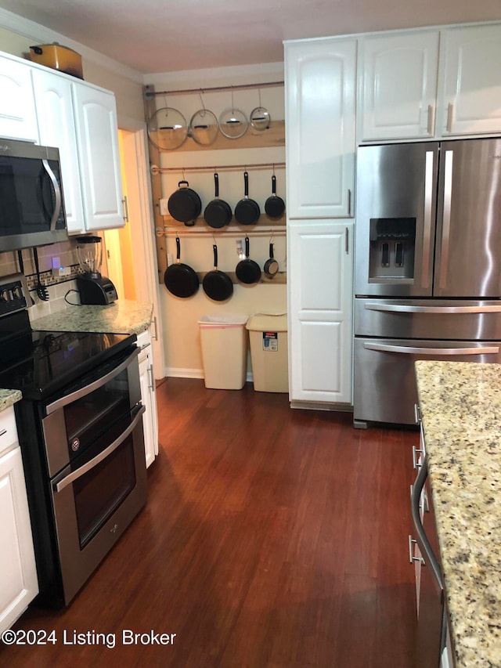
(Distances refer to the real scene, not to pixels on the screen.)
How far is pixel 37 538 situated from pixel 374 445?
6.60 feet

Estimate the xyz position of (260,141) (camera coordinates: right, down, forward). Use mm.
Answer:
(73, -1435, 3912)

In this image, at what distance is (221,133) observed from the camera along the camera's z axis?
3.95 meters

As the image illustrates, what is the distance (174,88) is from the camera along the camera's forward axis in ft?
13.1

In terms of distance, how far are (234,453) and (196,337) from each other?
4.90 ft

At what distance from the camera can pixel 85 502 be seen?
2.10m

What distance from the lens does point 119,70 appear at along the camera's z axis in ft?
12.0

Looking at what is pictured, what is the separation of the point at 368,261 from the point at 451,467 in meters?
2.15

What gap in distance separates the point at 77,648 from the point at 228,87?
358cm

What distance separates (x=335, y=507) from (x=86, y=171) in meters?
2.14

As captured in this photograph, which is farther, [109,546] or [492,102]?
[492,102]

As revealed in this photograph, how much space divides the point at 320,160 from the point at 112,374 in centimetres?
195

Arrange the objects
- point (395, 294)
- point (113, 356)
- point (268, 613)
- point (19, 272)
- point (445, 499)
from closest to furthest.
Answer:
point (445, 499) → point (268, 613) → point (113, 356) → point (19, 272) → point (395, 294)

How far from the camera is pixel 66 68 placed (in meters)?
2.57

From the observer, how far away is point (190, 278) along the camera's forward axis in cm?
425

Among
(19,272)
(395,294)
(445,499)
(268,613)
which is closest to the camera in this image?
(445,499)

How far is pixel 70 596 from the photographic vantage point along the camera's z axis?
200 cm

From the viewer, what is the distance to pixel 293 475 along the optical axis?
290cm

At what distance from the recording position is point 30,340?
96.0 inches

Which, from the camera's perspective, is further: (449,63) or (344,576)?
(449,63)

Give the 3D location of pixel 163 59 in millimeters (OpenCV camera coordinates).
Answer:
(-591, -1861, 3557)

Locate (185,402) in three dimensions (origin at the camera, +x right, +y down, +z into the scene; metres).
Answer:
(-0.49, 0.52, 3.98)

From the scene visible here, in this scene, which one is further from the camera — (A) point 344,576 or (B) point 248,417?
(B) point 248,417
